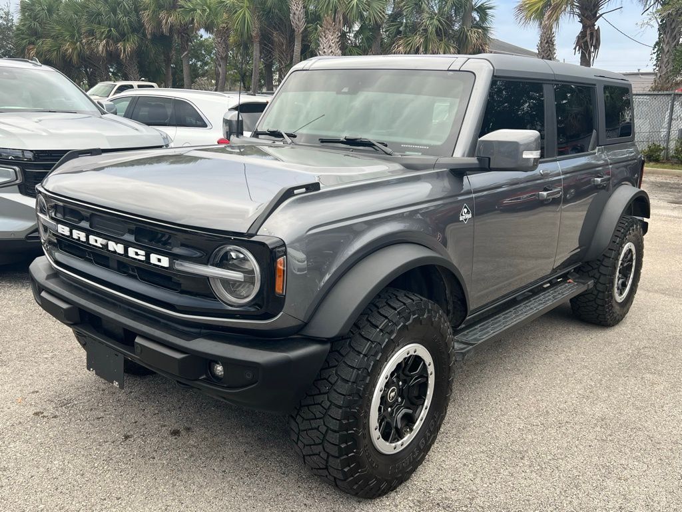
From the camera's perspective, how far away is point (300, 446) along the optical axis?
2.59 metres

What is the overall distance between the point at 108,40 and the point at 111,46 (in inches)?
13.9

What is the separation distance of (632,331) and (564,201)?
1.58 meters

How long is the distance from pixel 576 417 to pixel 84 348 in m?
2.63

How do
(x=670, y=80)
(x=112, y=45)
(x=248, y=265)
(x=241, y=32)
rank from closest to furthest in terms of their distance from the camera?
1. (x=248, y=265)
2. (x=670, y=80)
3. (x=241, y=32)
4. (x=112, y=45)

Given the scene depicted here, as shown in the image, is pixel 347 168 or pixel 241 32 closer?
pixel 347 168

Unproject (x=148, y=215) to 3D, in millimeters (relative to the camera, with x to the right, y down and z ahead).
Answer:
(-758, -161, 2477)

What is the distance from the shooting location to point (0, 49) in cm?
5125

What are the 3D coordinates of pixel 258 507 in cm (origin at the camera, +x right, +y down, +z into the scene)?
(-35, 106, 265)

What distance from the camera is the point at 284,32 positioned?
2709cm

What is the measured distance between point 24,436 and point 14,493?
0.50m

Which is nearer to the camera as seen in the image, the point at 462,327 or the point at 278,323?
the point at 278,323

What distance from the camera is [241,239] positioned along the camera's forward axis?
2.29 metres

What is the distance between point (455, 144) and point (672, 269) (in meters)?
4.72

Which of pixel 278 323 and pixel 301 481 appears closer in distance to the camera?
pixel 278 323

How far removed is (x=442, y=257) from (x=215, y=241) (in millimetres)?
1117

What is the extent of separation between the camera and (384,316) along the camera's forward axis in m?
2.62

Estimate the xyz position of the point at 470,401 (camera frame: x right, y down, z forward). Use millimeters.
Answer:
(757, 847, 3682)

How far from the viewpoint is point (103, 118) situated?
21.6 feet

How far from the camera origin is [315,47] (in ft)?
85.1

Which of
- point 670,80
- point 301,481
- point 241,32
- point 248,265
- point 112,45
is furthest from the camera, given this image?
point 112,45

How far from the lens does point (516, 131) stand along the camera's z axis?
303 centimetres

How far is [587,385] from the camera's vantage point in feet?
13.0
